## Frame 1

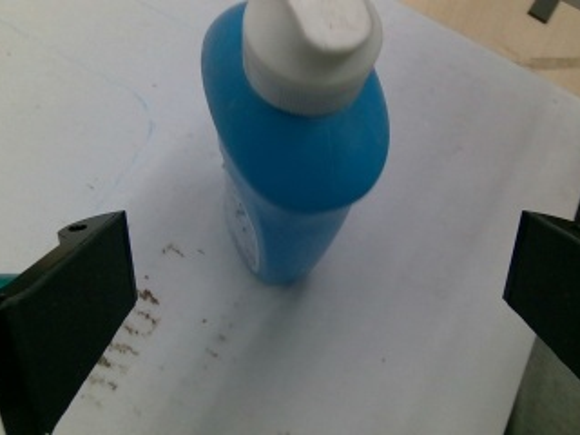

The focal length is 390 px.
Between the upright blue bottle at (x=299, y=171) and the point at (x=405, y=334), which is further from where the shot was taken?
the point at (x=405, y=334)

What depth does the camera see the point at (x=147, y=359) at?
9.4 inches

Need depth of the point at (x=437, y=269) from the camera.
10.8 inches

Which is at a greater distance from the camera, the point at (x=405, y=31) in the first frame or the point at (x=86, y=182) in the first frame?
the point at (x=405, y=31) in the first frame

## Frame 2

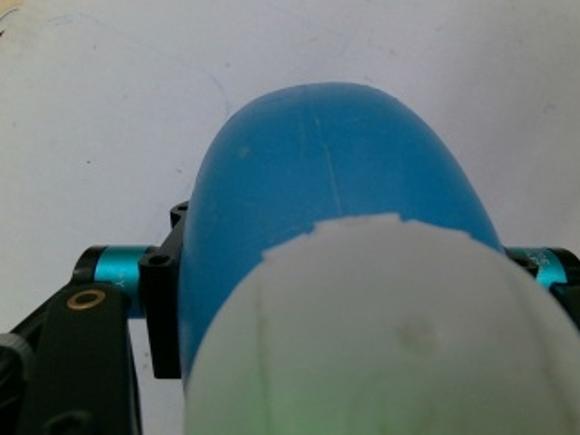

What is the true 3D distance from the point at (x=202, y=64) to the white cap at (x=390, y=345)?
11.3 inches

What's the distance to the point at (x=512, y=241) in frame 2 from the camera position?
10.5 inches

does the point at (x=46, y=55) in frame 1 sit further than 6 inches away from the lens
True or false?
true

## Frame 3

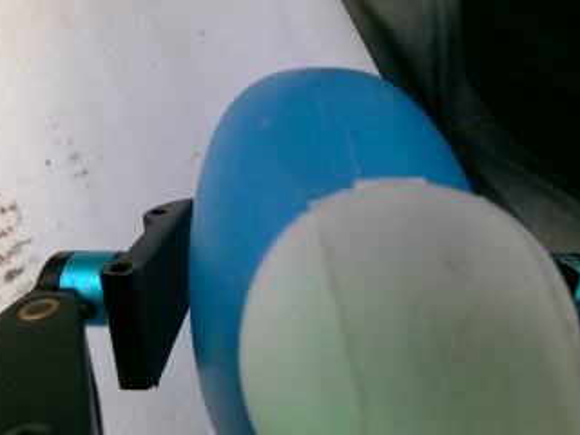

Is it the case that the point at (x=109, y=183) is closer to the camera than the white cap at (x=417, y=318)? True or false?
false

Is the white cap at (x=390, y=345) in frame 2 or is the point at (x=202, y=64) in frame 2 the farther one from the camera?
the point at (x=202, y=64) in frame 2

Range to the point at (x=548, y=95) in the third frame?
11.6 inches

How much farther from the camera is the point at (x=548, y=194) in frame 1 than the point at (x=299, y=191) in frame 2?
8.5 inches

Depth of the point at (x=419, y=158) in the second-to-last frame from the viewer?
3.7 inches

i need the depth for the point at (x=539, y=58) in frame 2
11.2 inches

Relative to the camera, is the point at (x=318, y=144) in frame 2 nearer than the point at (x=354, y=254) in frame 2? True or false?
false

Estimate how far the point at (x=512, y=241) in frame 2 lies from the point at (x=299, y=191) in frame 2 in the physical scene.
9.3 inches

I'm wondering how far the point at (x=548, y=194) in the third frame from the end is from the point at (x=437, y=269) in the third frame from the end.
4.4 inches

